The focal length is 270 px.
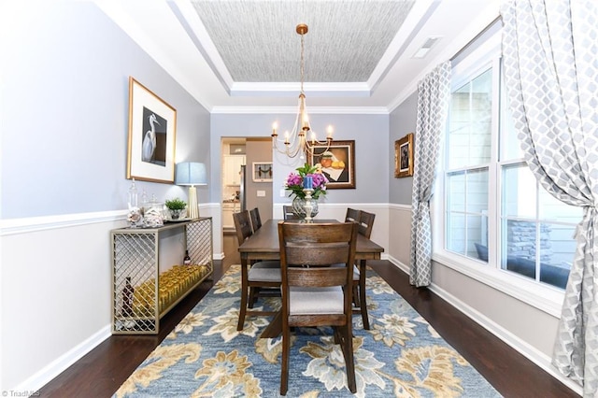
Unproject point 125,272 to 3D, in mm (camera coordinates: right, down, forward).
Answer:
(-1397, 591, 2186)

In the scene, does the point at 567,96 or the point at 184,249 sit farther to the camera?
the point at 184,249

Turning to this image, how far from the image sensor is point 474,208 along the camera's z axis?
2553mm

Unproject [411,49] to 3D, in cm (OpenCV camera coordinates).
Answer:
(113, -150, 271)

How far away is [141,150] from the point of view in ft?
7.92

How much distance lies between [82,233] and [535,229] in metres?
3.10

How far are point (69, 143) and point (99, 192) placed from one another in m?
0.40

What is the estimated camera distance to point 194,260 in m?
3.47

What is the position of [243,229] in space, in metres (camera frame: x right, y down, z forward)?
(-0.46, 0.25, 2.26)

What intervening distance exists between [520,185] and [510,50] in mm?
947

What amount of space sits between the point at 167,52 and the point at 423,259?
3.44 meters

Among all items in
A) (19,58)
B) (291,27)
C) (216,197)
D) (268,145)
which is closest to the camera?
(19,58)

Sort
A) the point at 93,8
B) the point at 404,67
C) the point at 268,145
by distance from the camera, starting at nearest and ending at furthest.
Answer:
the point at 93,8
the point at 404,67
the point at 268,145

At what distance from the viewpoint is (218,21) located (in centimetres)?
243

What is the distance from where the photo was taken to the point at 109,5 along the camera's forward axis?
197cm

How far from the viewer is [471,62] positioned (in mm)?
2385

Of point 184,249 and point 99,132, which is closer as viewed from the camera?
point 99,132

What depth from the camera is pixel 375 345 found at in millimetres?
1916

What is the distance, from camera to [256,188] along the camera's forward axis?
6594mm

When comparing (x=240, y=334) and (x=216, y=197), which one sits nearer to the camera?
(x=240, y=334)

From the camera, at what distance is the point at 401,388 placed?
150cm

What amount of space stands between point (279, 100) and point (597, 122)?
3388 mm

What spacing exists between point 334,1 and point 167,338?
293 centimetres
